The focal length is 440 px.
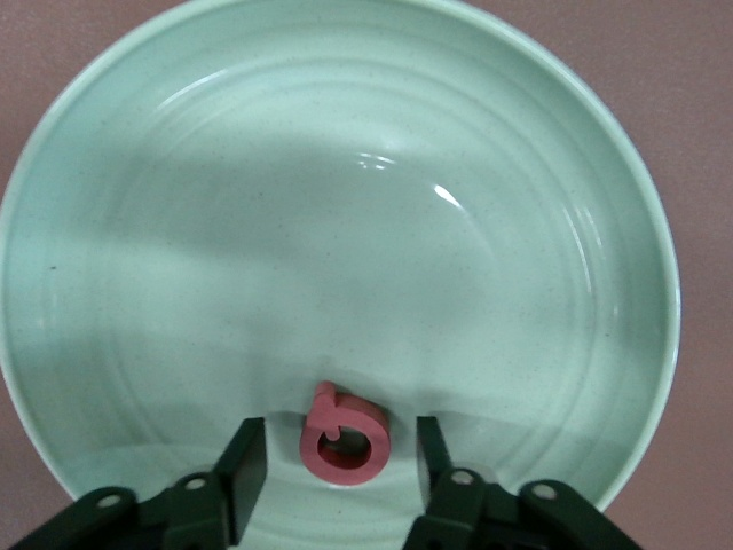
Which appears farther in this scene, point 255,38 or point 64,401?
point 64,401

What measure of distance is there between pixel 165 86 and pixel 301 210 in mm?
50

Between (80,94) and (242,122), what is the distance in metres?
0.041

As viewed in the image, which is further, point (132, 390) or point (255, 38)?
point (132, 390)

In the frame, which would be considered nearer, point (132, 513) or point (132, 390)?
point (132, 513)

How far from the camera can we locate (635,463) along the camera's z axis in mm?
131

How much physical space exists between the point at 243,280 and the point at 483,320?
80 mm

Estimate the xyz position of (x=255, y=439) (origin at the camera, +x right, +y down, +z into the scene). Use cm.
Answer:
(-3.7, 5.3, 14.4)

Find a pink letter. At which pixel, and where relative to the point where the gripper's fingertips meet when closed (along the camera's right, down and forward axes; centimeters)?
(344, 433), offset (0.2, -0.4, -0.8)

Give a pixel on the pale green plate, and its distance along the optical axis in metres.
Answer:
(344,173), 0.136 metres

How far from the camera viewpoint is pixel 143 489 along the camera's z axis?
0.156m

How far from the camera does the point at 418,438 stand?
0.142 metres

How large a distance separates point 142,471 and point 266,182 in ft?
0.368

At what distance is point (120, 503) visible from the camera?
104mm

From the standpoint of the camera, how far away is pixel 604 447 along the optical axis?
0.138 m

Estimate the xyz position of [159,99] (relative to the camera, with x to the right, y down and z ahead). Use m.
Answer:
(-0.059, -0.050, 0.123)

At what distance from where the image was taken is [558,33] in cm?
12.7

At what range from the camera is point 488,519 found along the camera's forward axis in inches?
4.09

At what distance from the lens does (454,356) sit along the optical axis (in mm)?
150
